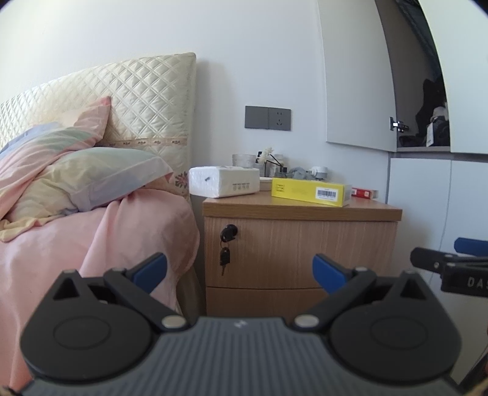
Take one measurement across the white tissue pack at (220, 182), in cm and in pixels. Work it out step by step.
Physical size ≈ 15.6 cm
Endpoints: (188, 182), (259, 182)
Size in pixels = 259 − 188 = 71 px
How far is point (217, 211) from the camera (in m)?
0.38
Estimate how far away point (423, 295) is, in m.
0.06
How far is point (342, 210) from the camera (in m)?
0.38
